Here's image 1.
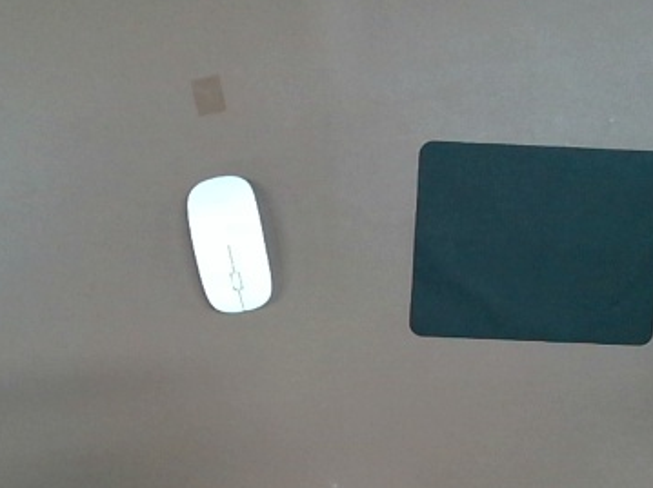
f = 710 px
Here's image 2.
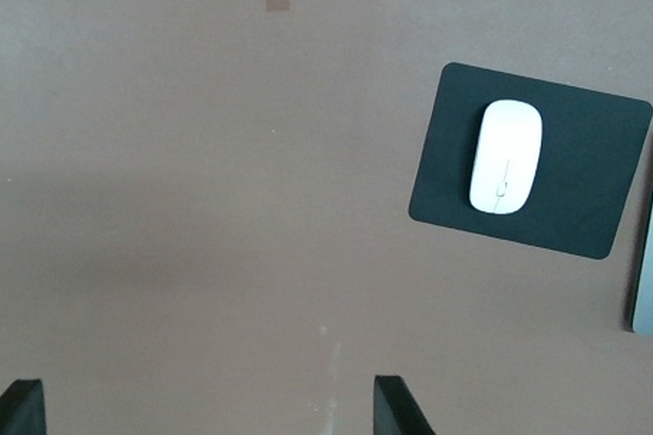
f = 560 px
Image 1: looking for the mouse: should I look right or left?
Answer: left
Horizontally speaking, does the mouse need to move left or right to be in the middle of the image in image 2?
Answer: left
